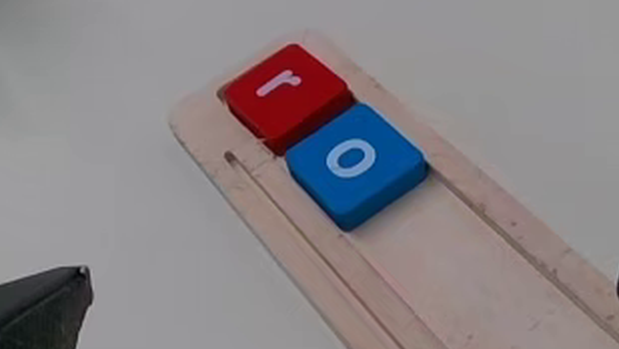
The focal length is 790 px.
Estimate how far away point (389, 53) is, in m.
0.277
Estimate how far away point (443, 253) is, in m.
0.230
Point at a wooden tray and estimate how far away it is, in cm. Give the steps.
Location: (489, 329)
Endpoints: (336, 334), (507, 194)
Size in the image = sqrt((507 - 336)^2 + (334 - 194)^2) = 221 px
True size ≈ 6.5 cm
Distance from the camera = focal length * true size / size in the image = 790 * 6.5 / 221 = 23.2 cm
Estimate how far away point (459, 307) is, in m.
0.218
